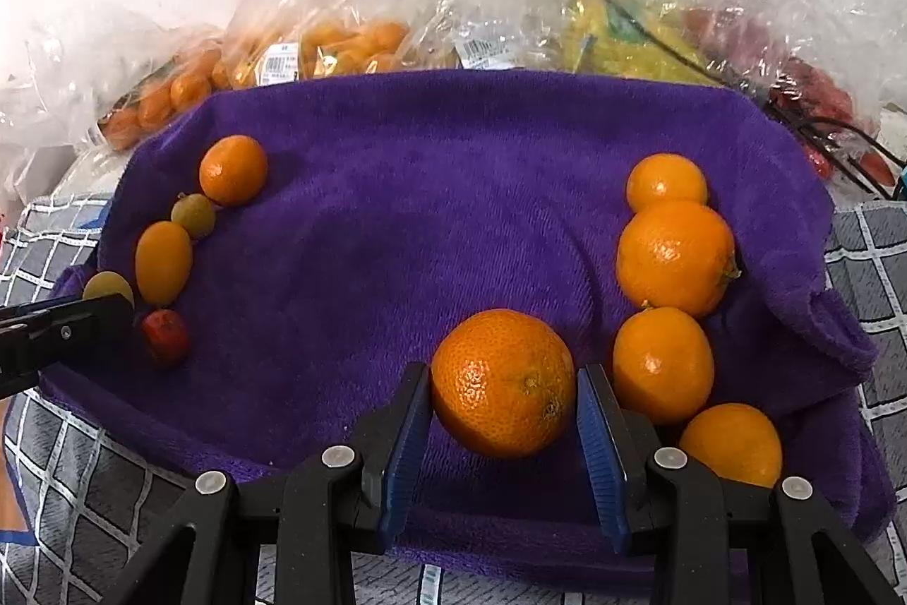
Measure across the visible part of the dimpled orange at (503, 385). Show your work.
Physical size ≈ 4.0 cm
Edges: (503, 309), (503, 459)
Size in pixels = 459 − 309 = 150 px
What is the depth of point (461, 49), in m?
0.231
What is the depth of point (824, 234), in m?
0.151
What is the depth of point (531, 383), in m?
0.104
